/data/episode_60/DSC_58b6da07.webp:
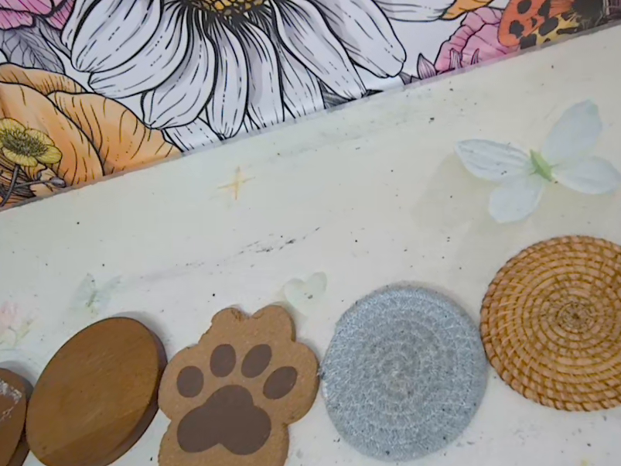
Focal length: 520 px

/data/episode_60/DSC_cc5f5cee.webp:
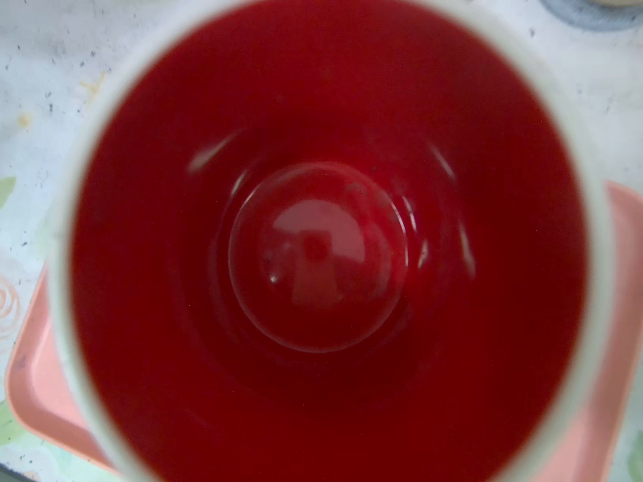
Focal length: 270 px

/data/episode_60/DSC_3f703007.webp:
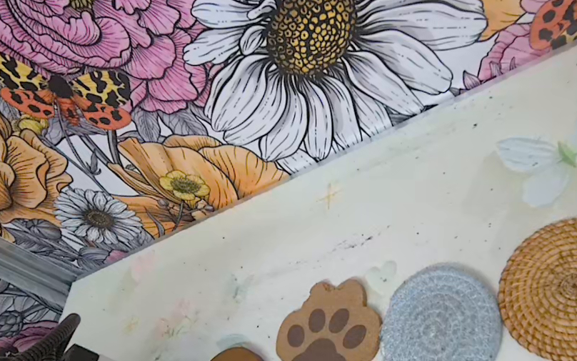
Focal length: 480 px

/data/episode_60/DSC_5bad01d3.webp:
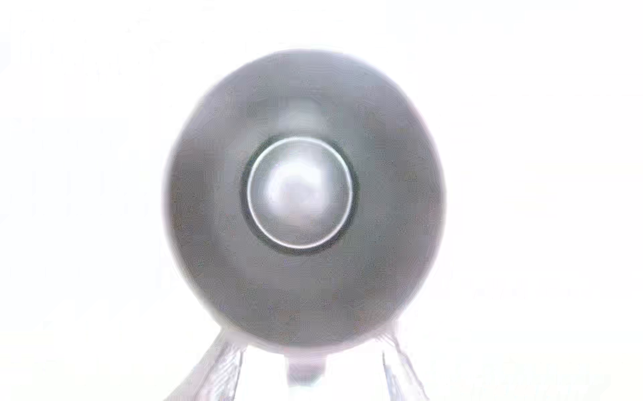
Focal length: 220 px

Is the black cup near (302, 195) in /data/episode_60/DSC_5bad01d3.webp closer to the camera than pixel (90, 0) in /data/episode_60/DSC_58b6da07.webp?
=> yes
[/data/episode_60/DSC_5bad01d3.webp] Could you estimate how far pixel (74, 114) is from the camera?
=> 15.3 cm
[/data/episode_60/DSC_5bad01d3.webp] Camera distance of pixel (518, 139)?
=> 18.1 cm
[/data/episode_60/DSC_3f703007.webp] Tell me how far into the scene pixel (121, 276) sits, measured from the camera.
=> 75.9 cm
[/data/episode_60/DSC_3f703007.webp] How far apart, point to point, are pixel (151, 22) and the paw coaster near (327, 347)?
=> 33.9 cm
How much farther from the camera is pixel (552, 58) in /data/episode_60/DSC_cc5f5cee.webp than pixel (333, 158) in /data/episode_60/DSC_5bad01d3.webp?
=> 5.0 cm
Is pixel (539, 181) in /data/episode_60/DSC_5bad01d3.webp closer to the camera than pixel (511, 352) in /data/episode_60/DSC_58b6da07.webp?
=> yes
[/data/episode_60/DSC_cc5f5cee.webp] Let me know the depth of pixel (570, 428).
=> 17.0 cm
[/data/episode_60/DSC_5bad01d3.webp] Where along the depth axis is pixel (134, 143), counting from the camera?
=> 15.7 cm
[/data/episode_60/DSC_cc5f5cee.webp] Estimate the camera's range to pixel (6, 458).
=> 18.3 cm
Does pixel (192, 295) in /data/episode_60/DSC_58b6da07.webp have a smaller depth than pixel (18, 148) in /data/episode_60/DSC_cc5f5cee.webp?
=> no
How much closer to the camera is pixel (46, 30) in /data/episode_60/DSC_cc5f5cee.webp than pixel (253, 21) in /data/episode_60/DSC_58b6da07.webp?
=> 23.1 cm
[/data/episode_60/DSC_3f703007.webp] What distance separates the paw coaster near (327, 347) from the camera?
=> 42.4 cm
